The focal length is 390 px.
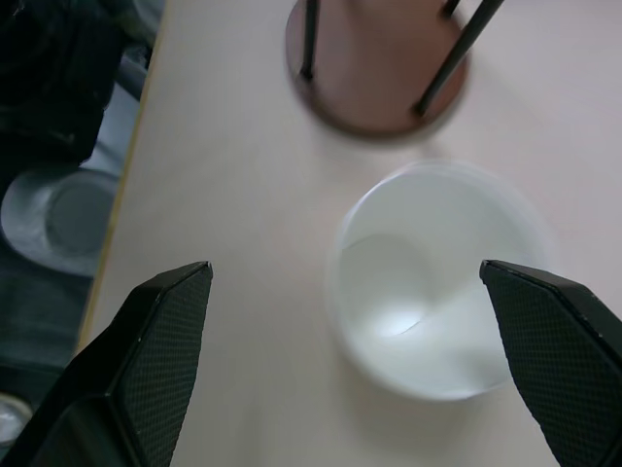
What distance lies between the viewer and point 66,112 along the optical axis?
30.6 cm

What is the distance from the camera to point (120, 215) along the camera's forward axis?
212 mm

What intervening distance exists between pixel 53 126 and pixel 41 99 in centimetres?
2.4

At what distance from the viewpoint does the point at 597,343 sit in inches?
2.44

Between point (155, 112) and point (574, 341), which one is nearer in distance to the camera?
point (574, 341)

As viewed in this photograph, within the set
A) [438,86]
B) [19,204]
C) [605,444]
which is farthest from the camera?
[19,204]

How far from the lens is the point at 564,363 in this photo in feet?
0.227

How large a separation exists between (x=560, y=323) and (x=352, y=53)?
20.0cm

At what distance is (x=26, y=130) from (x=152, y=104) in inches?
5.78

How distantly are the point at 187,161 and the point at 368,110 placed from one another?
108 millimetres

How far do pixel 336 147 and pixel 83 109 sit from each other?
0.229 meters

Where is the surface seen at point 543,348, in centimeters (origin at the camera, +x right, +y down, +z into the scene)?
(4.7, 2.3, 7.5)

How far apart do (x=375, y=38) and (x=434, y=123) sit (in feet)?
0.204

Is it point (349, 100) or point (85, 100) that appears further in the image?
point (85, 100)

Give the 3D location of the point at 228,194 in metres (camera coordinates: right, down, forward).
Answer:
(-0.043, -0.022, 0.215)

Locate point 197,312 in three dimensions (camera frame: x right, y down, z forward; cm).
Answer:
(-2.6, 1.9, 9.1)

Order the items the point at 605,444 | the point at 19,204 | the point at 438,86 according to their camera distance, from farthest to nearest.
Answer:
the point at 19,204 > the point at 438,86 > the point at 605,444

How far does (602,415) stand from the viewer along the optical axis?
2.38 inches

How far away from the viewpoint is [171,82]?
0.226 m

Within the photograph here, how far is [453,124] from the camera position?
0.228m

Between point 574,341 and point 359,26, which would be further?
point 359,26

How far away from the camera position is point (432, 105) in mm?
226

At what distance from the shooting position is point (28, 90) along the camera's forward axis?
27.9 cm
